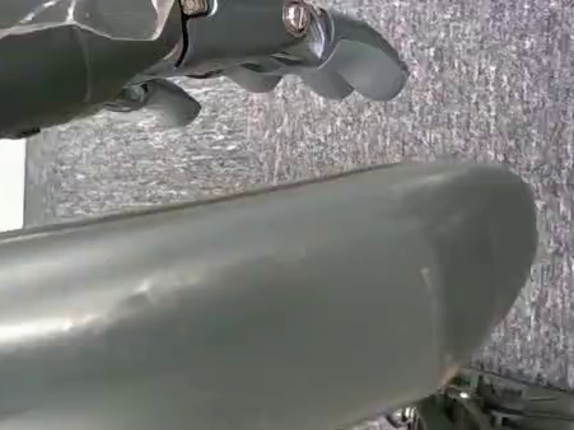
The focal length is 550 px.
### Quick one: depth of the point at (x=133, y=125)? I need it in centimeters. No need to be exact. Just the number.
93

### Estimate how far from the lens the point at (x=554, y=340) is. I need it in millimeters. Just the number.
554

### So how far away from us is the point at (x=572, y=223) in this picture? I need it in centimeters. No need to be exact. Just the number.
55

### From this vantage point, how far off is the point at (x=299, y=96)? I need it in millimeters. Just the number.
730

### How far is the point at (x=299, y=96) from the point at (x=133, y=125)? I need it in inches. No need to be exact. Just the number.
14

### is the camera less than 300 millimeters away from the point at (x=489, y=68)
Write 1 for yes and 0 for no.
0

